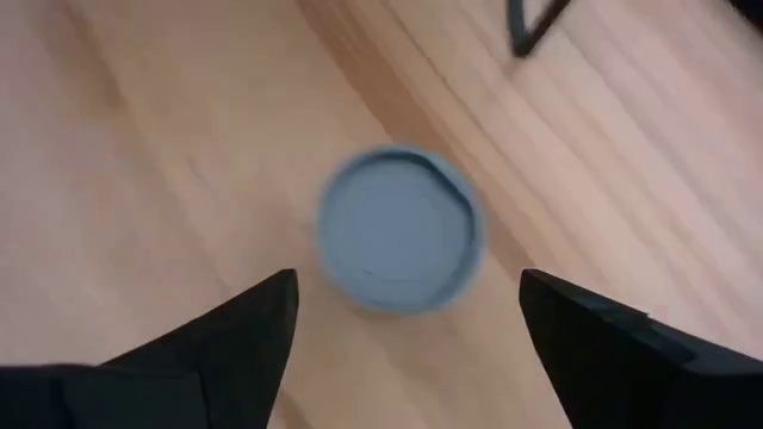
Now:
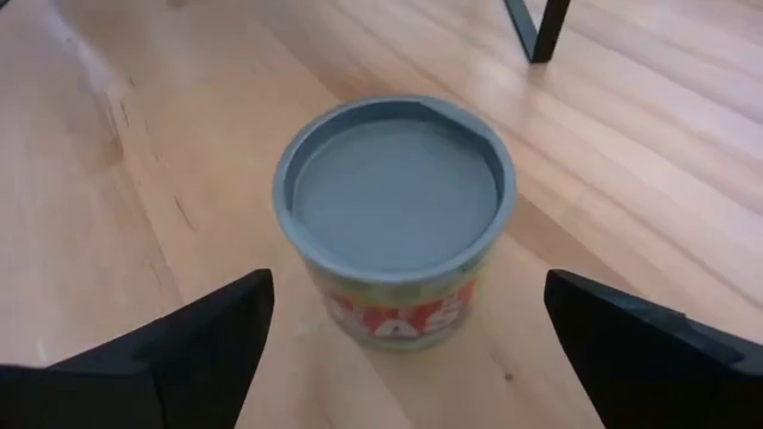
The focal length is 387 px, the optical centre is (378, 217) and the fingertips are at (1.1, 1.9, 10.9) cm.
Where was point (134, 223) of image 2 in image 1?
[151, 179]
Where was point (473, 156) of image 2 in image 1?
[454, 203]
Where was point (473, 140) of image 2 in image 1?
[455, 193]
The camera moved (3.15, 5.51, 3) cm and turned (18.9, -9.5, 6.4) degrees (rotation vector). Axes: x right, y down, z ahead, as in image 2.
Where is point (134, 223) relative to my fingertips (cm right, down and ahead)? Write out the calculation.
Match in image 1: (151, 179)
Lens distortion: small
Without the rotation = (151, 179) rotated by (-18.9, 9.5, -6.4) degrees = (229, 328)
Shift in y = 328 - 223 = 105 px
Pixels from centre = 328 - 217 = 111 px
Depth = (focal length * move down - pixels from centre * move ahead) / shift = (387 * 5.51 - 111 * 3) / 105 = (2132.37 - 333) / 105 = 1799.37 / 105 = 17.1 cm
Right of the camera = (x - centre x) * depth / focal length = (134 - 378) * 17.1 / 387 = -10.8 cm
Down from the camera = (y - centre y) * depth / focal length = (223 - 217) * 17.1 / 387 = 0.3 cm
Offset = (right, down, depth) - fingertips = (-10.8, 0.3, 17.1) - (1.1, 1.9, 10.9) = (-11.9, -1.6, 6.2) cm
Would the fingertips close on that exact spot? no
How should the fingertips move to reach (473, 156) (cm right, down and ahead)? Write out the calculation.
Match in image 1: (454, 203)
Lens distortion: small
Without the rotation = (454, 203) rotated by (-18.9, 9.5, -6.4) degrees = (534, 323)
Shift in y = 323 - 156 = 167 px
Pixels from centre = 323 - 217 = 106 px
Depth = (focal length * move down - pixels from centre * move ahead) / shift = (387 * 5.51 - 106 * 3) / 167 = (2132.37 - 318) / 167 = 1814.37 / 167 = 10.9 cm
Right of the camera = (x - centre x) * depth / focal length = (473 - 378) * 10.9 / 387 = 2.7 cm
Down from the camera = (y - centre y) * depth / focal length = (156 - 217) * 10.9 / 387 = -1.7 cm
Offset = (right, down, depth) - fingertips = (2.7, -1.7, 10.9) - (1.1, 1.9, 10.9) = (1.6, -3.6, 0.0) cm
Would the fingertips close on that exact spot? no
